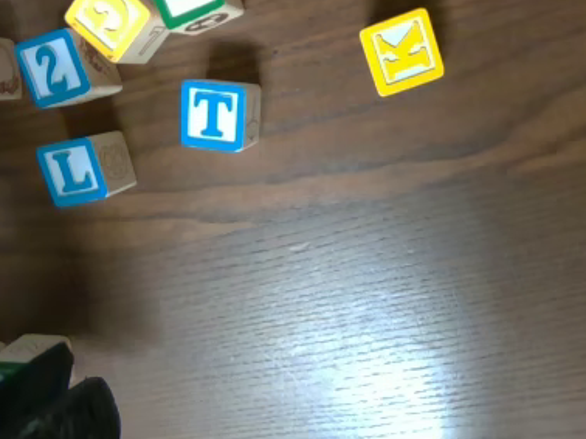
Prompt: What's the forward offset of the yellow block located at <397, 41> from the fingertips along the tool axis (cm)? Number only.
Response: 15.9

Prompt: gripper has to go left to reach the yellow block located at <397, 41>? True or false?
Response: false

